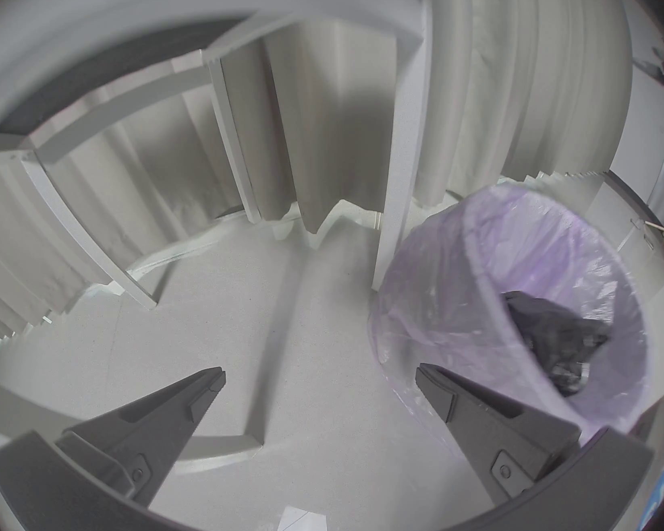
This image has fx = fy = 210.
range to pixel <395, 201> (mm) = 237
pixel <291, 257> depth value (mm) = 441
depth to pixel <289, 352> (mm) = 309
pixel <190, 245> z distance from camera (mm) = 480
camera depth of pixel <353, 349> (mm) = 312
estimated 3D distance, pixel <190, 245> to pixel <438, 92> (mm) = 680
